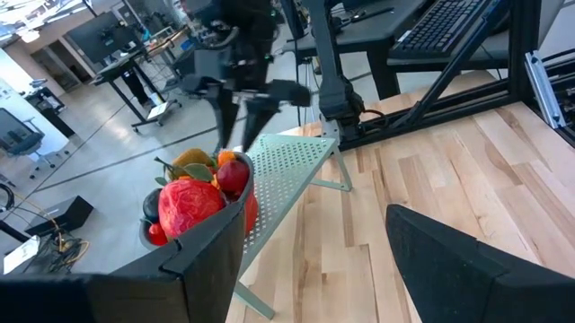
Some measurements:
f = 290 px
What direction, left or right, puts the gripper in line with the orange berry at 226,156? Answer: Going by the photo, left.
How far back from the lens is the orange berry at 226,156 (meters)? Answer: I'd say 0.462 m.
